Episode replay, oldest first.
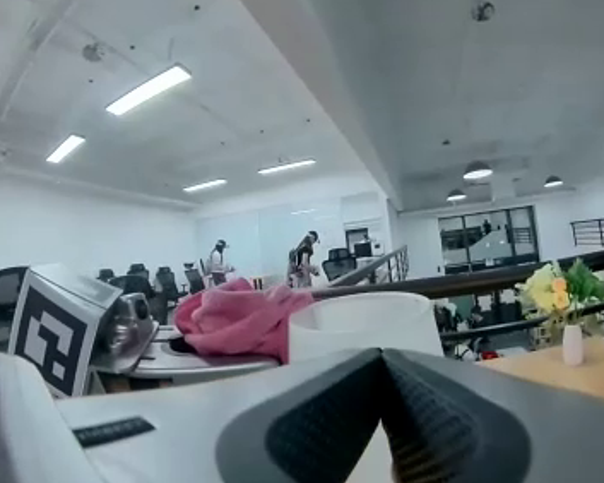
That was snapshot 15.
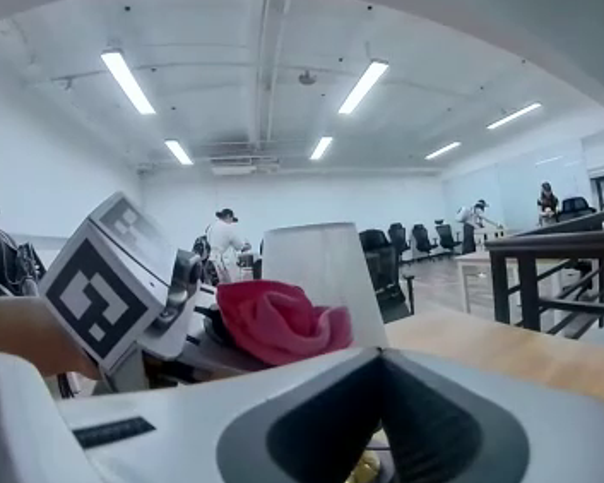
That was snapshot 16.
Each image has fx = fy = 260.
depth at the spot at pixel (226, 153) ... 17.4 feet.
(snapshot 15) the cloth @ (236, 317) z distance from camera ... 0.7 feet.
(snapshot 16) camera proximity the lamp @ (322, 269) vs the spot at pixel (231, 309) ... The spot at pixel (231, 309).
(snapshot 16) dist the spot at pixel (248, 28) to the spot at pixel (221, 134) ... 9.3 feet.
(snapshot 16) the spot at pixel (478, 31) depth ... 3.0 feet.
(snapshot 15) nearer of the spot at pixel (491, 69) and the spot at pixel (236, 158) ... The spot at pixel (491, 69).
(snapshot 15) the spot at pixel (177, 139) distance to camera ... 15.5 feet.
